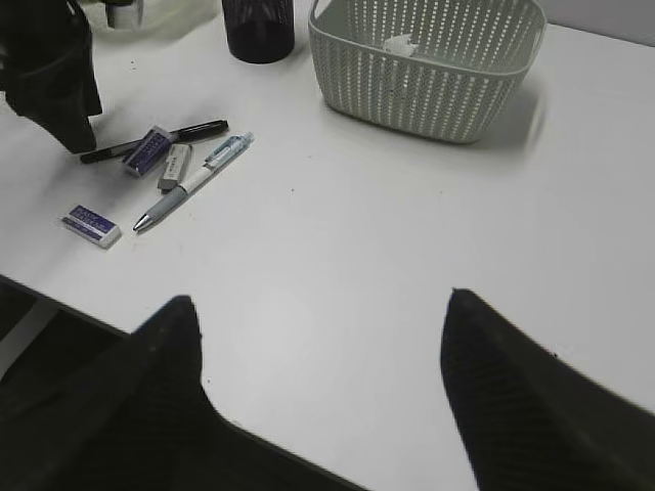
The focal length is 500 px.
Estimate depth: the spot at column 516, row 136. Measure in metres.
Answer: Approximately 0.494 m
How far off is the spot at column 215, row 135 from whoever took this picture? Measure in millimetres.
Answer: Approximately 491 mm
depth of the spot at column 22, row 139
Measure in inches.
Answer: Approximately 19.0 in
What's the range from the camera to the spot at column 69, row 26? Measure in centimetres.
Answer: Approximately 36.4 cm
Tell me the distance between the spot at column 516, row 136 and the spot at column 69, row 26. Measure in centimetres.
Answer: Approximately 39.6 cm
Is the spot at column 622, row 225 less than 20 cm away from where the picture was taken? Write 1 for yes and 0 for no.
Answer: 0
